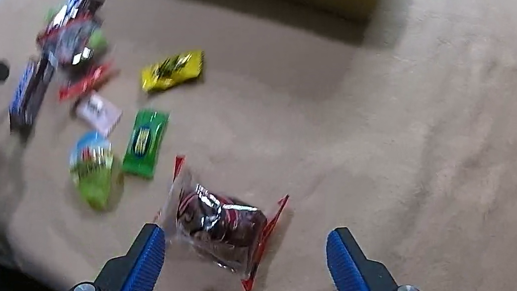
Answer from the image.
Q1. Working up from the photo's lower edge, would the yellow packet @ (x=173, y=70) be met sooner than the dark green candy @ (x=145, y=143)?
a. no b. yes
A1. a.

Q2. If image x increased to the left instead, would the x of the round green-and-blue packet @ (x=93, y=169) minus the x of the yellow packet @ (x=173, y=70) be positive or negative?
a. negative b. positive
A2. b.

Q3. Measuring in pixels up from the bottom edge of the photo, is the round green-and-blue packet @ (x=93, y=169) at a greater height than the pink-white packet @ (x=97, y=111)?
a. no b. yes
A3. a.

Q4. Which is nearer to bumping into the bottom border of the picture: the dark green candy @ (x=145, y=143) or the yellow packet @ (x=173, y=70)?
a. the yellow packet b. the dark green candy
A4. b.

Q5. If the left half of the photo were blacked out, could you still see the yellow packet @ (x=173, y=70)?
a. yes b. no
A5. b.

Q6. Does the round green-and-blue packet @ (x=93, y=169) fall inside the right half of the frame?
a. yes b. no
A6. b.

